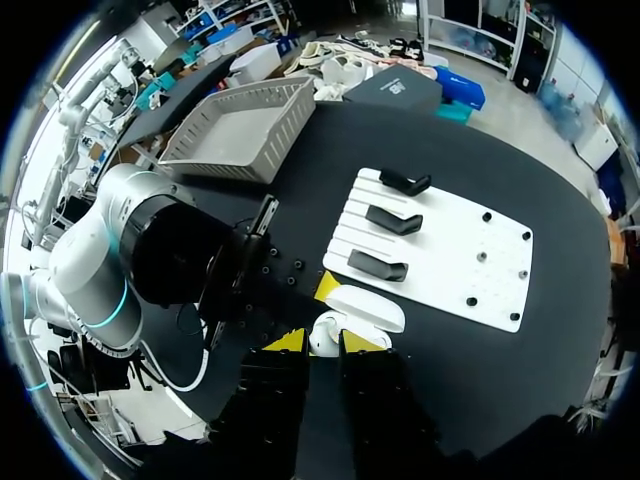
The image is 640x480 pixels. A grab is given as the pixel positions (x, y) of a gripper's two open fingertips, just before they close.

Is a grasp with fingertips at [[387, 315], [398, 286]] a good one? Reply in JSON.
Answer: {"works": false, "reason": "finger_hits_object"}

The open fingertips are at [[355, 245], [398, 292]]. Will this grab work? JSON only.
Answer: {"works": true}

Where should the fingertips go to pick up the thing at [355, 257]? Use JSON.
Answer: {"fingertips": [[371, 285], [382, 252]]}

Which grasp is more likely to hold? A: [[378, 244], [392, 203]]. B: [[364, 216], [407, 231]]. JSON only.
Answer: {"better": "A", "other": "finger_hits_object"}

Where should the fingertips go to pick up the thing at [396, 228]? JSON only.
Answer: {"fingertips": [[387, 240], [396, 210]]}

